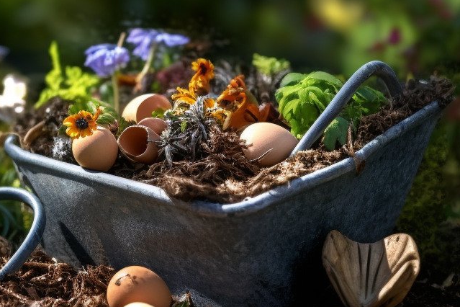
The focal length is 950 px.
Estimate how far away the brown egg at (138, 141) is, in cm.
267.0
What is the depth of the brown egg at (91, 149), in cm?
258.4
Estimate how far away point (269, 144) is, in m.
2.580
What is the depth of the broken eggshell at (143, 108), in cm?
285.7
